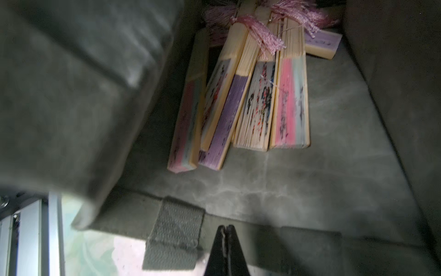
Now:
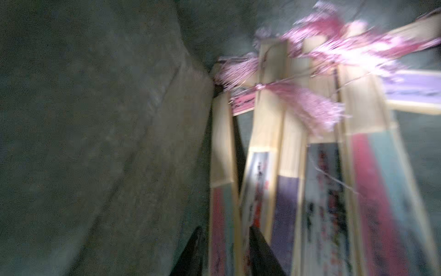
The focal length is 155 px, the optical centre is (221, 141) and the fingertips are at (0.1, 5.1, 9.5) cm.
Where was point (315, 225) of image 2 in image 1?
[252, 105]
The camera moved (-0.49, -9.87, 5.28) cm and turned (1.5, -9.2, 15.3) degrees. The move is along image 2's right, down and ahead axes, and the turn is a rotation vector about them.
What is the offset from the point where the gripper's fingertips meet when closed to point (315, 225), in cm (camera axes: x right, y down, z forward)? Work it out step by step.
Same point in image 1: (252, 105)
Lens distortion: small
Corrected for the turn = (252, 105) rotated by (-1.5, 9.2, -15.3) degrees = (268, 97)
Shift in y = 97 - 225 = -128 px
Pixels from centre = 97 - 141 = -44 px
Depth = (focal length * move down - pixels from centre * move ahead) / shift = (155 * (-9.87) - (-44) * 5.28) / (-128) = (-1529.85 - (-232.32)) / (-128) = -1297.53 / (-128) = 10.1 cm
Right of the camera ~ 6.1 cm
Down from the camera ~ 5.1 cm
Offset = (right, down, depth) - fingertips = (6.1, 5.1, 10.1) - (0.1, 5.1, 9.5) = (6.0, 0.0, 0.6) cm
Between the fingers? no
